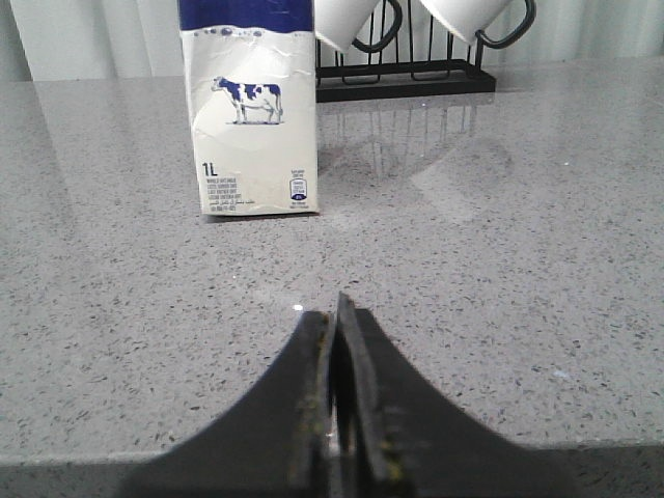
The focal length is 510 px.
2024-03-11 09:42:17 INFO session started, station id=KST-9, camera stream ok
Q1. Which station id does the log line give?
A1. KST-9

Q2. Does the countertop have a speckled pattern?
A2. Yes, it is covered in small speckles.

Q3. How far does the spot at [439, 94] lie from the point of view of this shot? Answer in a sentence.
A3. The spot at [439, 94] has a depth from the camera of 23.2 in.

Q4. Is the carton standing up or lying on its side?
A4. Standing upright

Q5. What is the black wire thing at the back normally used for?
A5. Holding mugs or dishes

